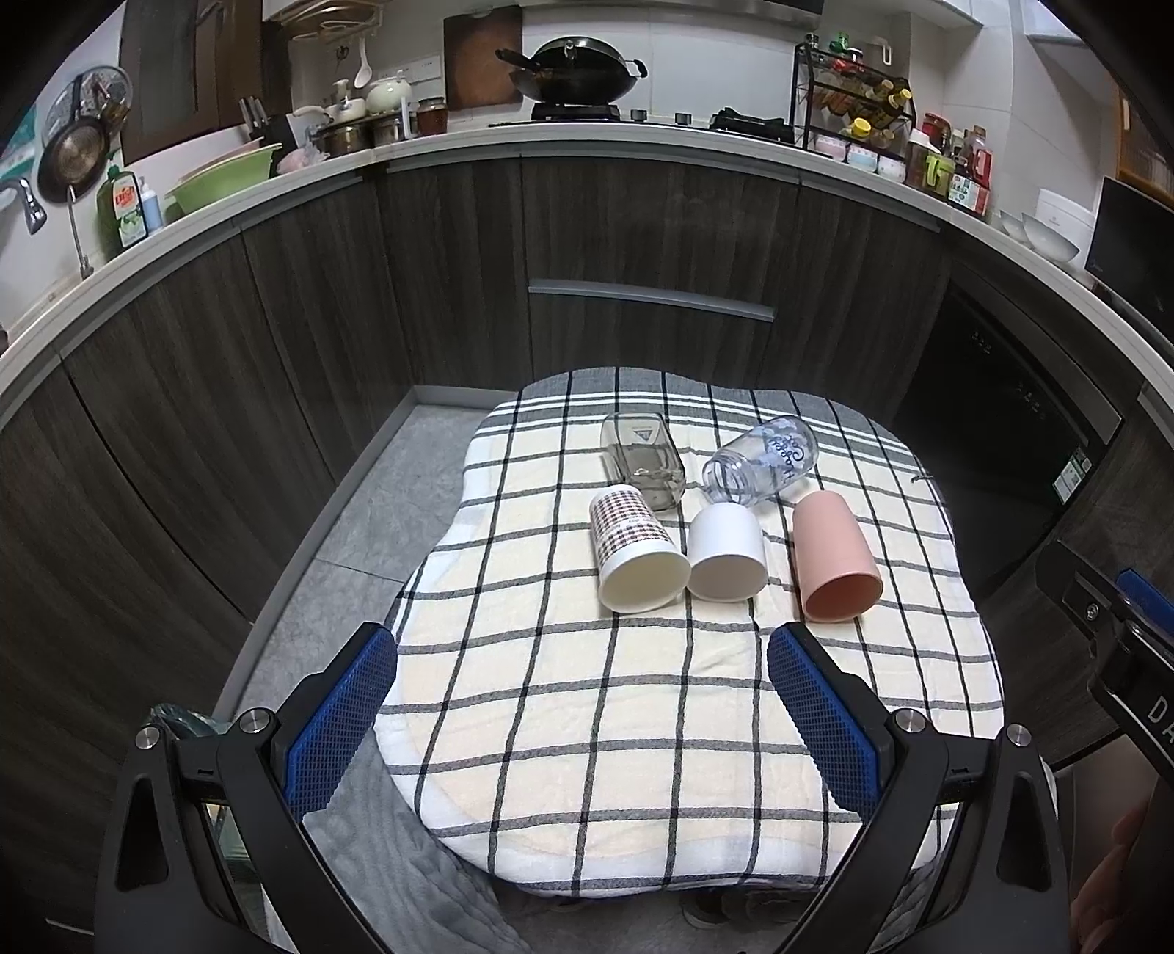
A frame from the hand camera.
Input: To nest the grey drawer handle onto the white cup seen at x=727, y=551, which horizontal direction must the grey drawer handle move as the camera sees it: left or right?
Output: right
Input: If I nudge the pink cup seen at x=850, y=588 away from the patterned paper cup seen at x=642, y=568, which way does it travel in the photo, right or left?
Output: right
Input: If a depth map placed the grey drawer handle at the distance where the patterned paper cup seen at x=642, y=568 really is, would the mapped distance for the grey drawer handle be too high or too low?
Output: too low
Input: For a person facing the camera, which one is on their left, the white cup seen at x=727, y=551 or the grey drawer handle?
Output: the white cup
